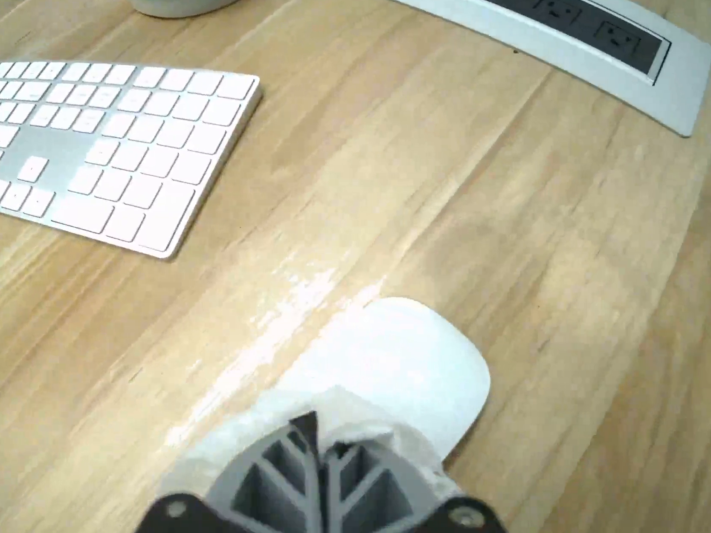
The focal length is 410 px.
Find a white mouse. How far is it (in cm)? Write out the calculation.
Pixel: (395, 353)
Edge pixels: (321, 334), (483, 405)
Apparent span = sqrt((483 - 321)^2 + (405 - 334)^2) = 177 px
True span ≈ 6.2 cm
Distance = focal length * true span / apparent span = 410 * 6.2 / 177 = 14.4 cm
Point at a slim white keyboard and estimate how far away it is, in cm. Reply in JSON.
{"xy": [110, 153], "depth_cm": 20.8}
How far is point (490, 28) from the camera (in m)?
0.227
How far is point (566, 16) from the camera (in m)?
0.228
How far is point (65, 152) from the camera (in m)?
0.214
